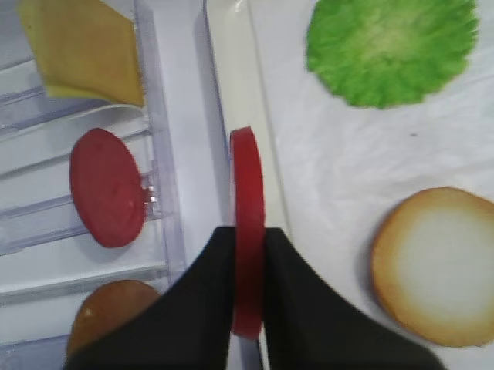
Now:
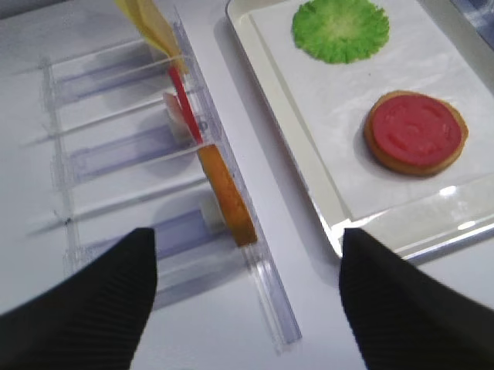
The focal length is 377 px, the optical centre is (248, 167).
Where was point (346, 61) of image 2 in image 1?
[381, 104]
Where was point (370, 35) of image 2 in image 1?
[436, 54]
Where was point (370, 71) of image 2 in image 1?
[418, 129]
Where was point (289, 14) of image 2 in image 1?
[309, 2]
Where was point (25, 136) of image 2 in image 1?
out of view
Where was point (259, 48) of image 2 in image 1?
[250, 64]
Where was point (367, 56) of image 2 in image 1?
[419, 99]
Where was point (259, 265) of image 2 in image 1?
out of view
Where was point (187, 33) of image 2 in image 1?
[157, 28]
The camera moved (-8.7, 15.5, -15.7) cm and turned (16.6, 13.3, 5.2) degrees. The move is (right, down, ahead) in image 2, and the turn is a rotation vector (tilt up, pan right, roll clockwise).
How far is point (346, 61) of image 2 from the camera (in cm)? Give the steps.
Match in image 1: (381, 104)
Lens distortion: small
Corrected for the turn = (381, 104) rotated by (-16.6, -13.3, -5.2) degrees = (286, 208)
Shift in y = 208 - 61 = 147 px
Pixels from centre = 208 - 167 = 41 px
Depth = (focal length · move down - pixels from centre · move ahead) / shift = (377 · 15.5 - 41 · (-15.7)) / 147 = (5843.5 - (-643.7)) / 147 = 6487.2 / 147 = 44.1 cm
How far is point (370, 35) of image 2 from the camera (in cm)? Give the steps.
Match in image 1: (436, 54)
Lens distortion: small
Corrected for the turn = (436, 54) rotated by (-16.6, -13.3, -5.2) degrees = (326, 160)
Shift in y = 160 - 35 = 125 px
Pixels from centre = 160 - 167 = -7 px
Depth = (focal length · move down - pixels from centre · move ahead) / shift = (377 · 15.5 - (-7) · (-15.7)) / 125 = (5843.5 - 109.9) / 125 = 5733.6 / 125 = 45.9 cm
